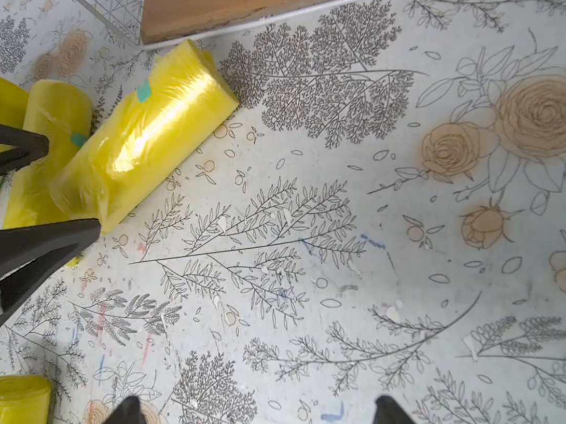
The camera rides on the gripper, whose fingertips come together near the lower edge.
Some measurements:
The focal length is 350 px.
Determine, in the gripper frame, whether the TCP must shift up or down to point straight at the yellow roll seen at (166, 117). Up
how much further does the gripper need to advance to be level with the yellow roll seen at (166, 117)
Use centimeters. Approx. 14.9 centimeters
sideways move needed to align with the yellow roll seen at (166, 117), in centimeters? 5.6 centimeters to the left
